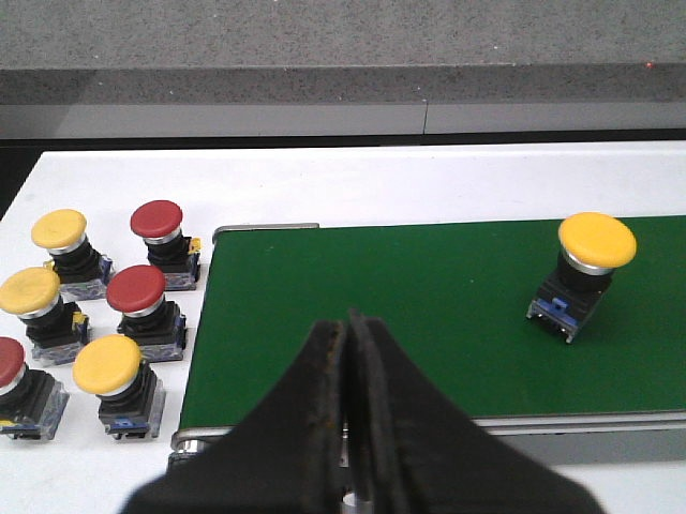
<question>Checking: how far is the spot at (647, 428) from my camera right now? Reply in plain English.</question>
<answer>Somewhere near 28.8 cm.</answer>
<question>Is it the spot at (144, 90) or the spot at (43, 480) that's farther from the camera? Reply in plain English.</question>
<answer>The spot at (144, 90) lies farther out.</answer>
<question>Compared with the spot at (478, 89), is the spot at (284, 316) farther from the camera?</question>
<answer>no</answer>
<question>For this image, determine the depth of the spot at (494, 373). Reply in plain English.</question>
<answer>30.6 cm or so.</answer>
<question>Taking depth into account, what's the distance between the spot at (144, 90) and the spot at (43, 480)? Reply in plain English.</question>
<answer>Around 35.0 cm, point to point.</answer>
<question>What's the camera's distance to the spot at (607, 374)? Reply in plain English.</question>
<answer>It's roughly 30.3 cm from the lens.</answer>
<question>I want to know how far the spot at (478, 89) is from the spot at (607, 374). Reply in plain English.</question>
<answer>roughly 30.9 cm</answer>
